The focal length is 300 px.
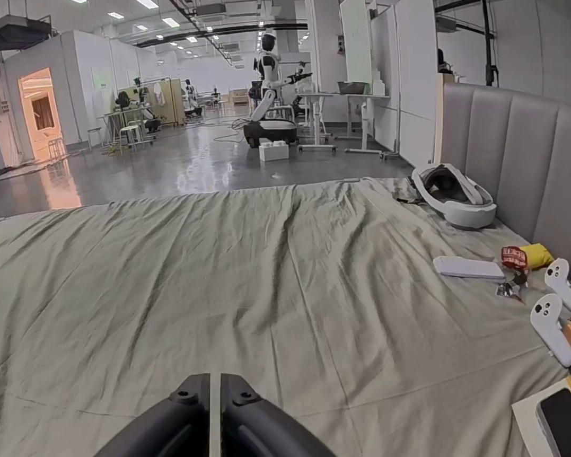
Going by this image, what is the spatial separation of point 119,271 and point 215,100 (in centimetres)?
624.8

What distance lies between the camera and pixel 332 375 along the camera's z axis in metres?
0.34

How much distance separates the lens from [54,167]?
4.35 meters

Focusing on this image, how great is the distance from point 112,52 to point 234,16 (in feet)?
9.85

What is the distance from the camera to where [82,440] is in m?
0.22

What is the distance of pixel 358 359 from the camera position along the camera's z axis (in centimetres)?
36.3

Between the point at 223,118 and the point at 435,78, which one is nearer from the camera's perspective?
the point at 435,78

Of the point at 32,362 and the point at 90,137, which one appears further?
the point at 90,137

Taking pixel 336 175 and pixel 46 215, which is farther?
pixel 336 175

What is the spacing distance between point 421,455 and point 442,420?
5.4 centimetres

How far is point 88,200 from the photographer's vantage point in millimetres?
2727

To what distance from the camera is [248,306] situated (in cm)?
45.4

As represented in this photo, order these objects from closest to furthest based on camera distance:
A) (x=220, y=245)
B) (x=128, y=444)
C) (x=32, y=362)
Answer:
(x=128, y=444)
(x=32, y=362)
(x=220, y=245)

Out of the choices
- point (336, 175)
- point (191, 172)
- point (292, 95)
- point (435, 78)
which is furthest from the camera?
point (292, 95)

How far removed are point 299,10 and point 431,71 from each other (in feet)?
16.87

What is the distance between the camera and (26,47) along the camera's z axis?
4.26 metres

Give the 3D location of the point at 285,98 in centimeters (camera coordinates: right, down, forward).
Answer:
(7.5, -216.1, 481.7)

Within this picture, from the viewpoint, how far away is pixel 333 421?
0.929 feet

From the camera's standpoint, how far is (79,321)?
0.39 m

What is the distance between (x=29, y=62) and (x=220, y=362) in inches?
315.17

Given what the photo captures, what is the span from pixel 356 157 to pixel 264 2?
195.89 inches

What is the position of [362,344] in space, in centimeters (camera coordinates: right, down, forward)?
(10.9, 15.2, 38.5)

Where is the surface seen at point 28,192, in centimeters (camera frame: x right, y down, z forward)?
(-365.7, -62.9, 325.3)
